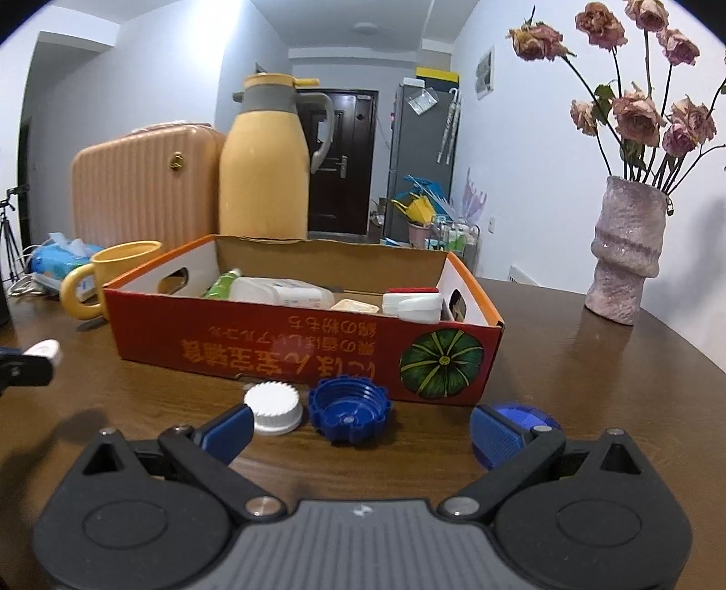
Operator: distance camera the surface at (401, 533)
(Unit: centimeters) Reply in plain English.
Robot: Measured from the camera, the surface at (401, 533) is 4.9 centimeters away.
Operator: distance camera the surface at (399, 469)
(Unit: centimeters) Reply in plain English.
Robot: Measured from the camera, the surface at (399, 469) is 18.9 centimeters away.
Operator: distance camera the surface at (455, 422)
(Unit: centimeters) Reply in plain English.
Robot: Measured from the camera, the surface at (455, 422) is 23.1 centimeters away.
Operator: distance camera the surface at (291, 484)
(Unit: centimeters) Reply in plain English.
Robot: Measured from the camera, the surface at (291, 484) is 17.2 centimeters away.
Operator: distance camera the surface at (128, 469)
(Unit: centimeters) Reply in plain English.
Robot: Measured from the camera, the surface at (128, 469) is 5.9 centimeters away.
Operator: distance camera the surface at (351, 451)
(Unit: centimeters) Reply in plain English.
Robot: Measured from the camera, the surface at (351, 451) is 20.1 centimeters away.
